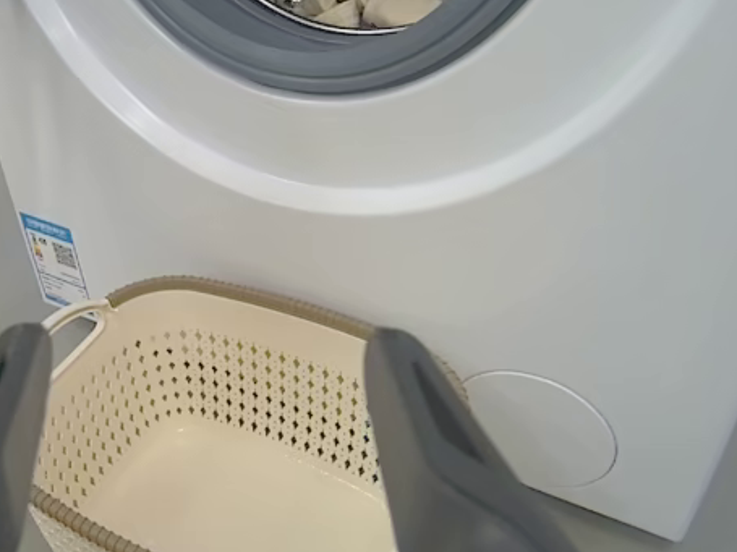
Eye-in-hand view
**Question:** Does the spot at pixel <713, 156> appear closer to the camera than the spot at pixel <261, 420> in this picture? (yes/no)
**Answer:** yes

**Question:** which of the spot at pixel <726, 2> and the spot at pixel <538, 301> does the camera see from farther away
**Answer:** the spot at pixel <538, 301>

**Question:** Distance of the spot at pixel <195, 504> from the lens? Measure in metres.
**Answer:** 0.582 m

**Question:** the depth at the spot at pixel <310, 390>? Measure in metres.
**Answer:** 0.578 m

